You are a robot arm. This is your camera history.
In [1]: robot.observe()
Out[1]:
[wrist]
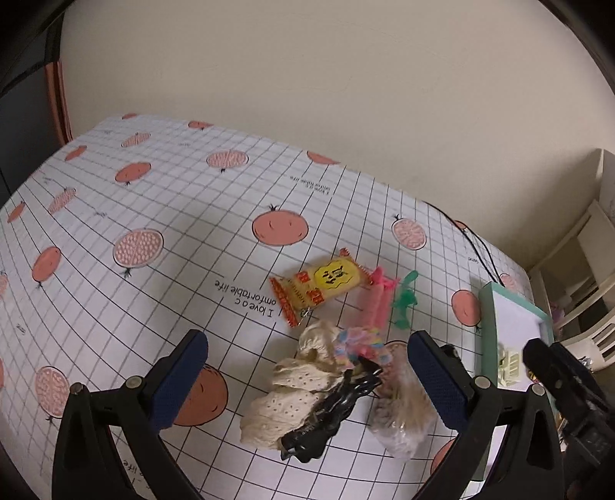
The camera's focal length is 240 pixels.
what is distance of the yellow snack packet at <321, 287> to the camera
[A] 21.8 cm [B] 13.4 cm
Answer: [A]
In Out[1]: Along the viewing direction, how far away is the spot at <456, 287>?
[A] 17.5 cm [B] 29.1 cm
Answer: [B]
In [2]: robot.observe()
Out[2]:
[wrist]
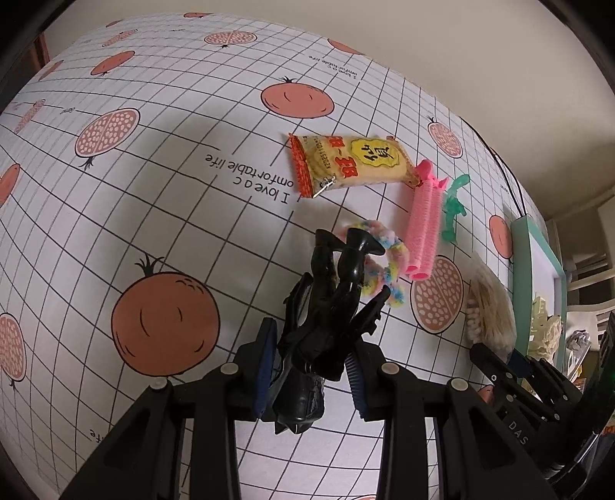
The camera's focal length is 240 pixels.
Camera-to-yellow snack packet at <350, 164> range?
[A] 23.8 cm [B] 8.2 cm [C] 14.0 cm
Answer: [C]
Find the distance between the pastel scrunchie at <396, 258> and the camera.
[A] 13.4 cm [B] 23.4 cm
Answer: [A]
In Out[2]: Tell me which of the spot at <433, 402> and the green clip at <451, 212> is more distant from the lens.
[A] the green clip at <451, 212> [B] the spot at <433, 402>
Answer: [A]
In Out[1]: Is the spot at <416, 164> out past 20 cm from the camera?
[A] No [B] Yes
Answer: [B]
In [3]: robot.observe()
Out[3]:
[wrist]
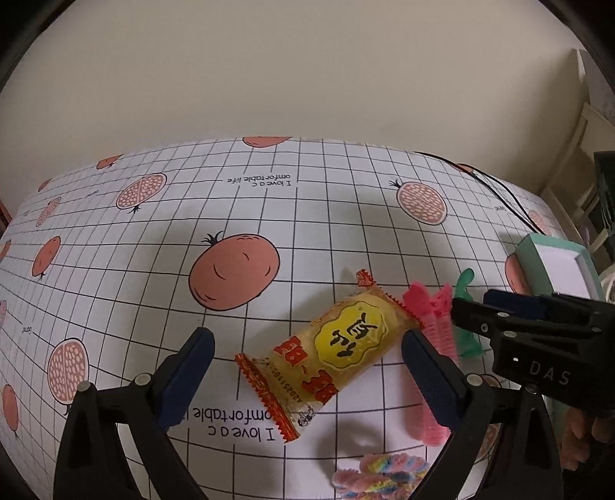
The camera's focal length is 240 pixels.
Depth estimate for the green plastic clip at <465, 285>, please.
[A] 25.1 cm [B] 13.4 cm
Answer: [B]
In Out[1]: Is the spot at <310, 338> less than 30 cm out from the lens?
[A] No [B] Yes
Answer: [B]
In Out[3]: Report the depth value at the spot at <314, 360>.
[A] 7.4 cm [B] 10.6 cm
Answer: [B]
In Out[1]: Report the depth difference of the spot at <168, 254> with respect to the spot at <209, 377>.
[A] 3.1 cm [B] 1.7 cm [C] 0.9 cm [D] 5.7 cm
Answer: [D]
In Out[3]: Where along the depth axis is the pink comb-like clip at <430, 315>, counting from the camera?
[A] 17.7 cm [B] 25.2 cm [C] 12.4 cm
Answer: [C]
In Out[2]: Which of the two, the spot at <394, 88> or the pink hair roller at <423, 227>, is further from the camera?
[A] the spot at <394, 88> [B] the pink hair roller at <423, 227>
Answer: [A]
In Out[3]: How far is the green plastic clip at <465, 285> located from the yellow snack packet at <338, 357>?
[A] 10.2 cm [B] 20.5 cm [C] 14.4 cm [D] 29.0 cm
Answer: [A]
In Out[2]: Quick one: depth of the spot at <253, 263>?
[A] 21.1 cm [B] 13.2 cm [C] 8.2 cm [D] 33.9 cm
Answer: [B]
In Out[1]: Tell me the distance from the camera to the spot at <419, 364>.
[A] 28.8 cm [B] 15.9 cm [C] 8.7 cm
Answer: [C]
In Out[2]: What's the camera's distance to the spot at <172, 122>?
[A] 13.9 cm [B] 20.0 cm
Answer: [A]
